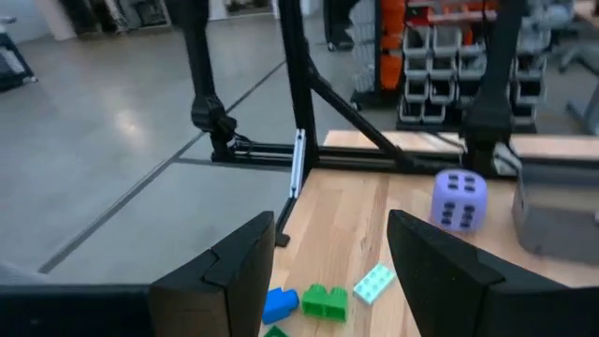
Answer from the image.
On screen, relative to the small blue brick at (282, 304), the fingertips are higher.
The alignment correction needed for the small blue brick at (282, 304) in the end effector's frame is 4cm to the left and 27cm down.
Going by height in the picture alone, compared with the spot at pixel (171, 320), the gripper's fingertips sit higher.
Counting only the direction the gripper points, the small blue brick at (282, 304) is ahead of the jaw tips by 24cm.
